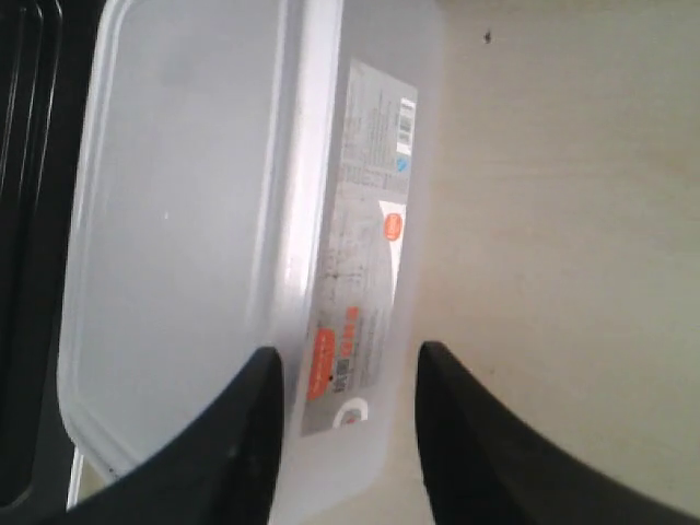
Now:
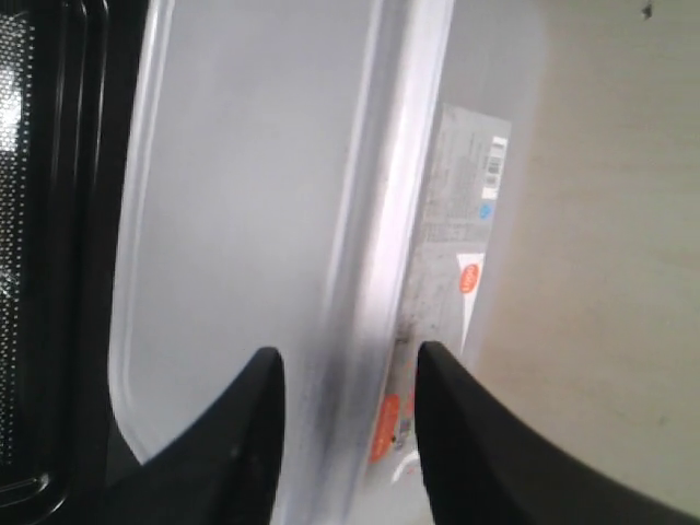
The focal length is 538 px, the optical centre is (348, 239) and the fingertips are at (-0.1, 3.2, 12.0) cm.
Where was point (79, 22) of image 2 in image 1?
[35, 25]
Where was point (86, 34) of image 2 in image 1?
[41, 39]
